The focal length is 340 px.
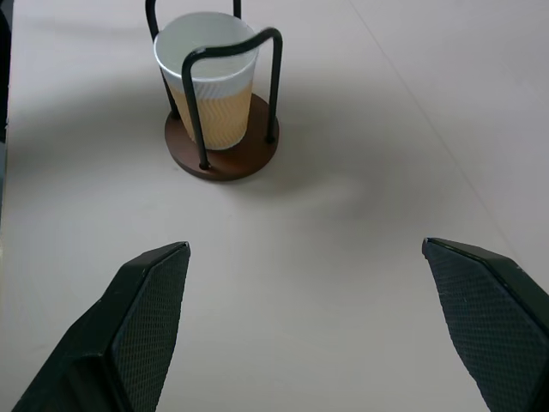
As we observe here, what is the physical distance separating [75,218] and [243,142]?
149 millimetres

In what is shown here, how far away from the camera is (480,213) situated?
29.9cm

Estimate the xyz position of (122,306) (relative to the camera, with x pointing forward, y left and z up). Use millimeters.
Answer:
(65, 29, -19)

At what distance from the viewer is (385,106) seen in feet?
1.12

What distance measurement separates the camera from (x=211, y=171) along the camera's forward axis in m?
0.28

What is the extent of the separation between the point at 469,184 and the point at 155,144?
0.29 metres

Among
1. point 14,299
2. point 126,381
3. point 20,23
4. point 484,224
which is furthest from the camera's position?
point 20,23

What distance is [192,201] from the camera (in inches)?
10.98

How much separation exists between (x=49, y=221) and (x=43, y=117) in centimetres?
10.9

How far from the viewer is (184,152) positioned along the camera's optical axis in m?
0.29

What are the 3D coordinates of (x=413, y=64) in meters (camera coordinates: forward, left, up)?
(0.374, -0.158, 0.157)

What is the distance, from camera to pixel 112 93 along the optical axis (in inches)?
12.75

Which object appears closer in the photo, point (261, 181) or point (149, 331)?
point (149, 331)

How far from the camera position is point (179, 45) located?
0.24 meters

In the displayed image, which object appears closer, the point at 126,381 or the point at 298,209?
the point at 126,381

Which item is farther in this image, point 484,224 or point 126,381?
point 484,224

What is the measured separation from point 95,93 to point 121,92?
0.95 inches

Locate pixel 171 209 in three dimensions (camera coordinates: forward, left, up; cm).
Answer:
(27.5, 8.0, -0.2)

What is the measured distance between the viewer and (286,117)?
0.32m

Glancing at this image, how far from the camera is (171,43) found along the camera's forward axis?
23.2cm

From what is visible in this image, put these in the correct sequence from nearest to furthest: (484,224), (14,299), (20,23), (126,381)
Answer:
(126,381)
(14,299)
(484,224)
(20,23)

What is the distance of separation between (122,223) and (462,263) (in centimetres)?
24.7
